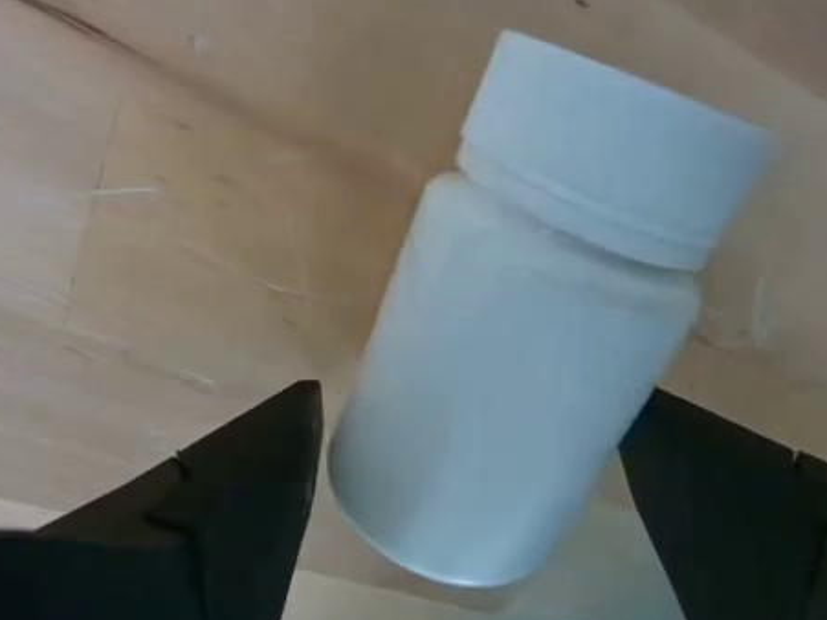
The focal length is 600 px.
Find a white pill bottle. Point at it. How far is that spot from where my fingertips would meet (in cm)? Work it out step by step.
Where the fingertips would meet: pixel (482, 411), depth ~ 10.9 cm
White pill bottle: pixel (541, 305), depth ~ 7.0 cm
Ahead = object depth - fingertip depth = 7.0 - 10.9 = -3.9 cm
Right of the fingertips ~ 0.3 cm
Down from the fingertips ~ -1.9 cm
Straight-line distance = sqrt(ahead**2 + right**2 + down**2) = sqrt((-3.9)**2 + 0.3**2 + (-1.9)**2) = 4.3 cm
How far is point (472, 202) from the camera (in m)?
0.072
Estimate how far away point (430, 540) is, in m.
0.084
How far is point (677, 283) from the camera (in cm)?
7.3
